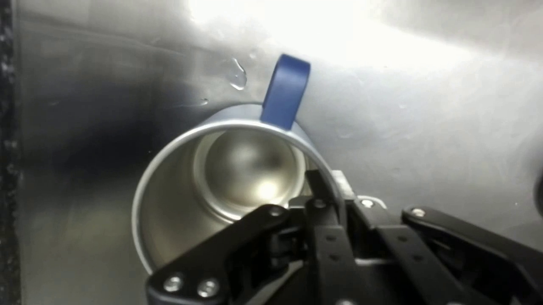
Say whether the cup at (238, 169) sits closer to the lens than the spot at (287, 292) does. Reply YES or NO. NO
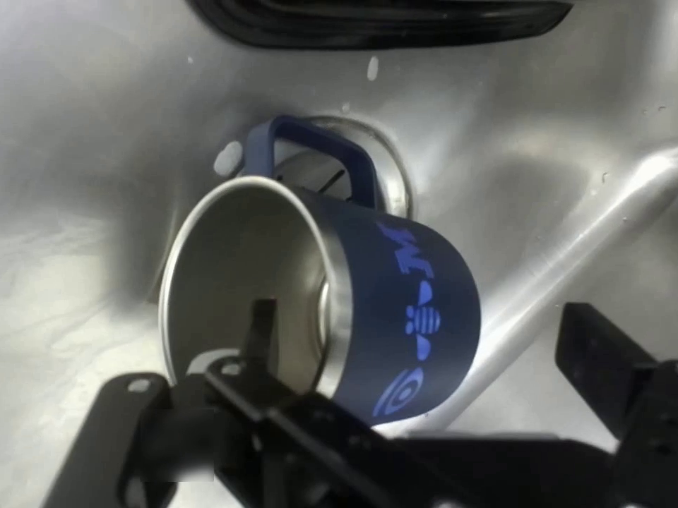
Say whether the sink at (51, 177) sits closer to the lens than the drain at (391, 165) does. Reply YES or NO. YES
